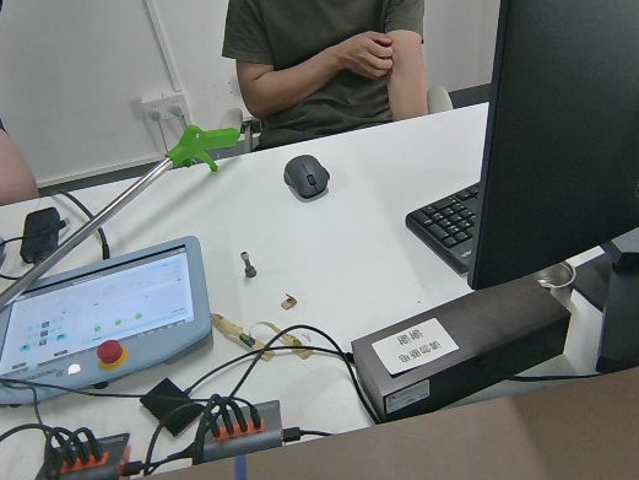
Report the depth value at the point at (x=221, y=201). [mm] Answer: 987 mm
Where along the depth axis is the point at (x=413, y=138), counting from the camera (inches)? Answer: 41.2 in
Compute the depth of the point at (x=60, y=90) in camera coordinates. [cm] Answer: 220.0 cm
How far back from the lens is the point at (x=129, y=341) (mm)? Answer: 724 mm
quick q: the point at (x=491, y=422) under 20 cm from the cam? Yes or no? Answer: no
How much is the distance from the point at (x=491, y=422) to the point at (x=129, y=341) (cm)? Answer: 45.8 cm
